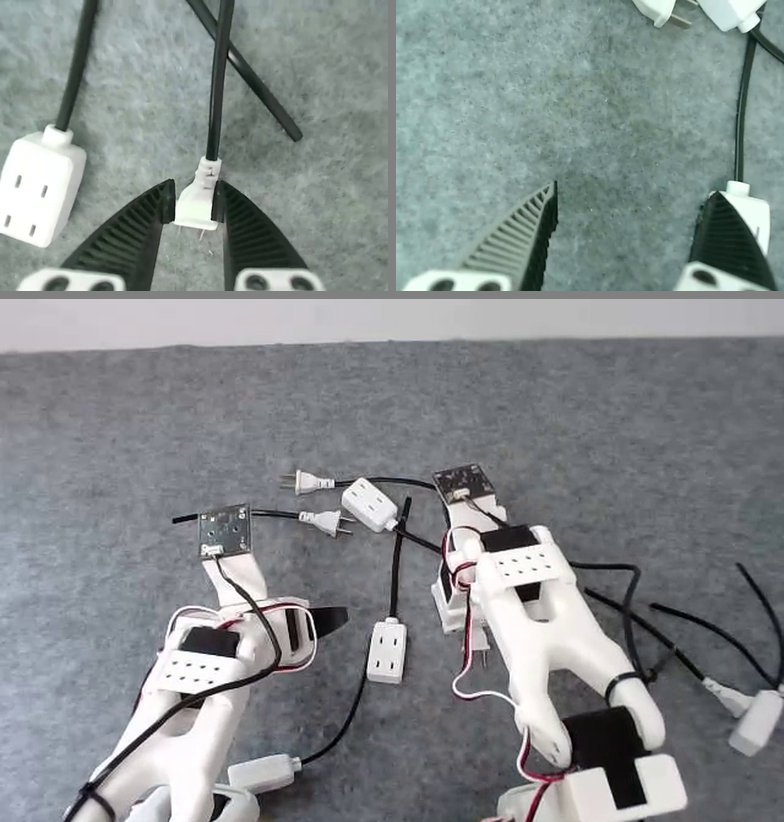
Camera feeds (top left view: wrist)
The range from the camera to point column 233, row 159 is 13.8 cm.
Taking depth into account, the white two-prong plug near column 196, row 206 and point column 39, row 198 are 7.1 cm apart.
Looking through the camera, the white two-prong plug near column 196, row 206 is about 13.1 cm away.
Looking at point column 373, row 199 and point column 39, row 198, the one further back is point column 373, row 199.
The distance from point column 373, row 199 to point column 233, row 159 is 7.8 cm.
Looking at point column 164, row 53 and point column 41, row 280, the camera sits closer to point column 41, row 280.
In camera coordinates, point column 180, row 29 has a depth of 11.9 cm.
